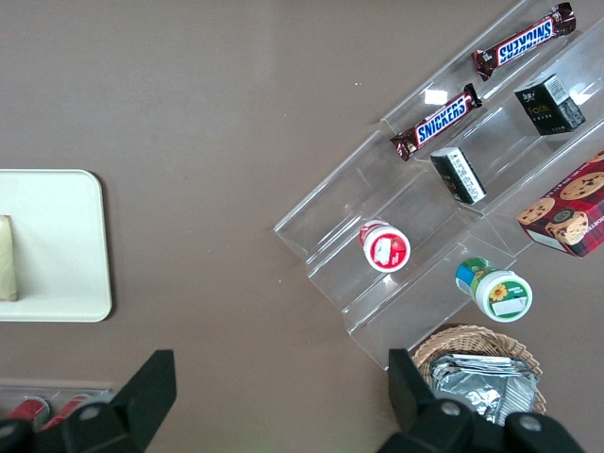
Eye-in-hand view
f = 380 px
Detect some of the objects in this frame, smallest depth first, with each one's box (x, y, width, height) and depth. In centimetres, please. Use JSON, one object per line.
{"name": "white green-labeled jar", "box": [456, 258, 76, 65], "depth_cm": 37.4}
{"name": "white red-labeled jar", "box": [359, 219, 52, 54], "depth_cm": 41.3}
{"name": "chocolate bar", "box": [391, 84, 91, 76], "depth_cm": 50.8}
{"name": "clear plastic organizer", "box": [275, 2, 329, 365], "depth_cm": 52.9}
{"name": "wicker basket", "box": [413, 326, 132, 87], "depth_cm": 60.4}

